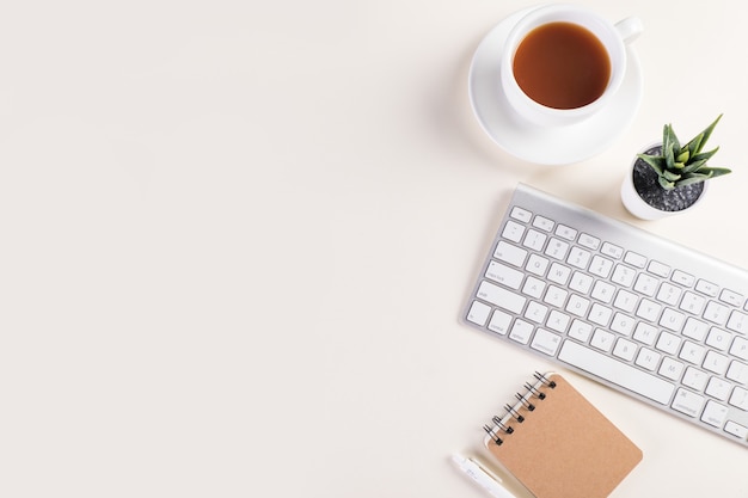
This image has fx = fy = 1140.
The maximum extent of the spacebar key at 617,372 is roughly 91 millimeters.
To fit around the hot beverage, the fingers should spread 73 millimeters.
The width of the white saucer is 122 millimeters.
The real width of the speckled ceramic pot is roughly 58 millimeters.
